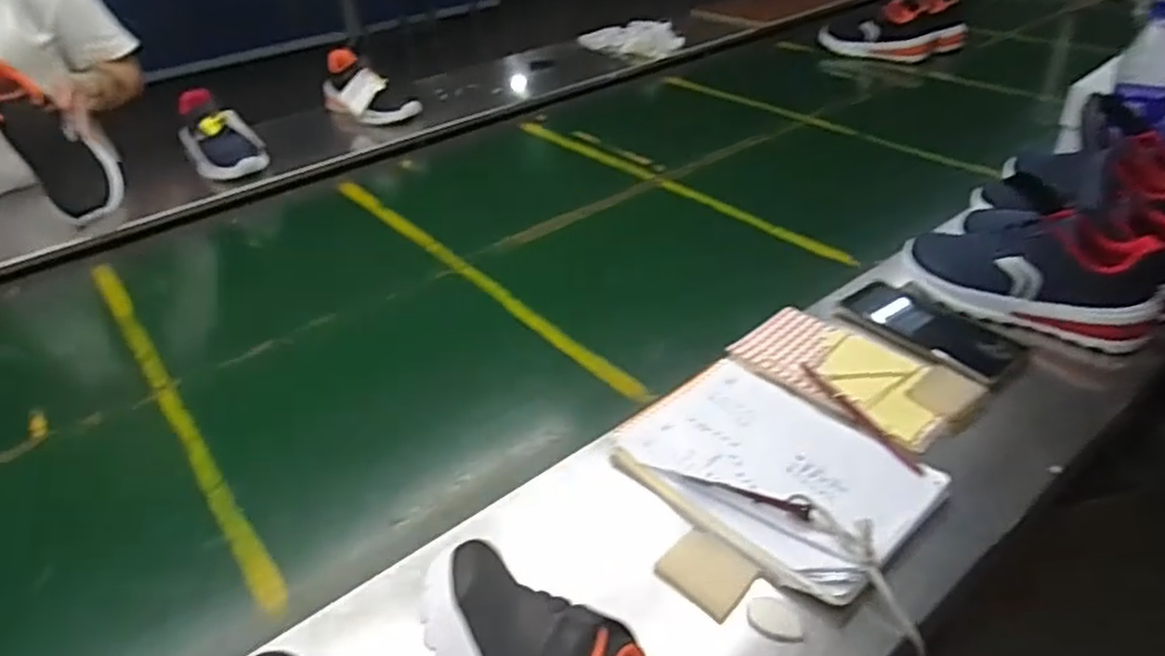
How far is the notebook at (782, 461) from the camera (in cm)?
56.4
